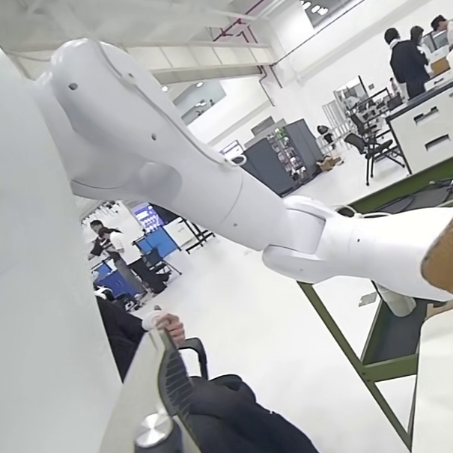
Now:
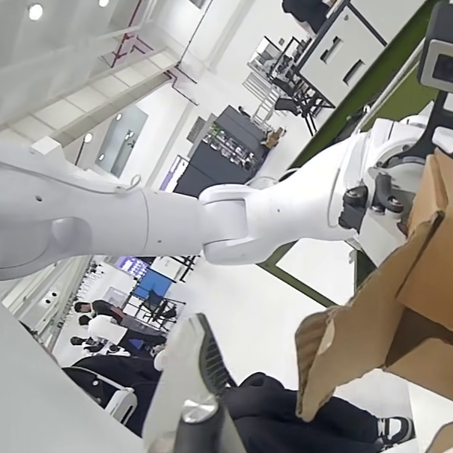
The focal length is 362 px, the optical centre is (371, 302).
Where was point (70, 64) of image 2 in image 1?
[178, 20]
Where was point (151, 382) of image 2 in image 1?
[127, 342]
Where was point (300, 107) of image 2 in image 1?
[367, 148]
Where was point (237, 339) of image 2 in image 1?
[216, 329]
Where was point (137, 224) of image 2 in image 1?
[223, 200]
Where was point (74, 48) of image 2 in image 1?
[189, 9]
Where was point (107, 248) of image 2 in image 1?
[182, 208]
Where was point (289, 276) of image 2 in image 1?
[318, 300]
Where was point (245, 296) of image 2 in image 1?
[241, 292]
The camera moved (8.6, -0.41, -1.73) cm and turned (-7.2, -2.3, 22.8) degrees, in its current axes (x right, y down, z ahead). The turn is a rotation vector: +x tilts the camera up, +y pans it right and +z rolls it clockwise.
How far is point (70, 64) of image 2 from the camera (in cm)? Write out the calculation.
In image 1: (178, 20)
Lens distortion: too large to triangulate
Estimated depth: about 453.0 cm
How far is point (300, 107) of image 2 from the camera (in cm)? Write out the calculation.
In image 1: (367, 148)
Lens distortion: small
Without the rotation = (367, 148) rotated by (7.2, 2.3, -22.8) degrees = (309, 105)
Parallax in x = 309 - 300 = 9 px, too small to triangulate
Estimated depth: about 387.0 cm
